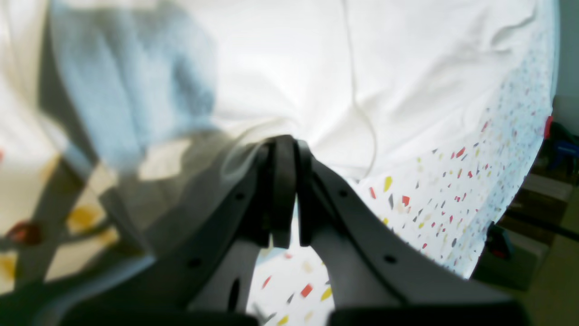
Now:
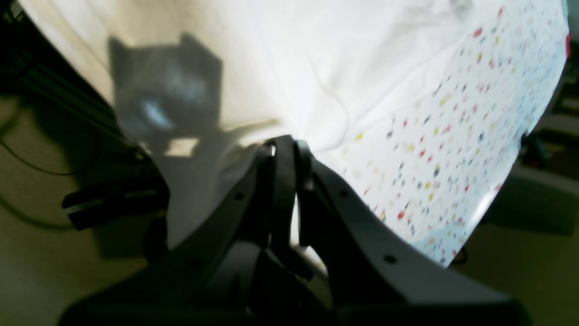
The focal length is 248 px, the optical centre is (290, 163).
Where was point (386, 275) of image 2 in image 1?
on the gripper
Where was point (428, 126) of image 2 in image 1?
hidden
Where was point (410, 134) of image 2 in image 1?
hidden
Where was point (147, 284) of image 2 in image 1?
on the gripper
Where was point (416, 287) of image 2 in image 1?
on the gripper
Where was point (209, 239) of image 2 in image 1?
on the gripper
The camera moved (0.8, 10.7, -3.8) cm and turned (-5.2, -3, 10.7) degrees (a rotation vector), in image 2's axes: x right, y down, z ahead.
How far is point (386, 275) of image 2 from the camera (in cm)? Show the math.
Match in image 1: it moves with the camera, so can't triangulate
Depth ~ 5.3 cm
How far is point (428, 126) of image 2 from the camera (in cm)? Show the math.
Match in image 1: hidden, so can't triangulate
Depth ~ 28.7 cm
